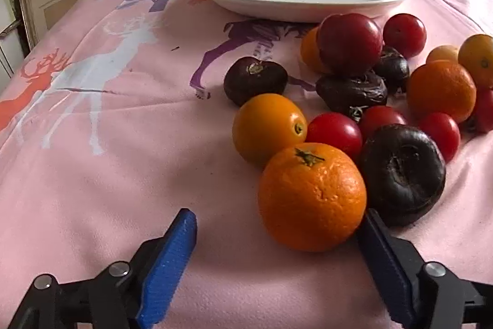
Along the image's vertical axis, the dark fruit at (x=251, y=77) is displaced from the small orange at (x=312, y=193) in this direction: up.
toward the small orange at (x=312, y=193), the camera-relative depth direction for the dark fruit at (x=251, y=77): closer
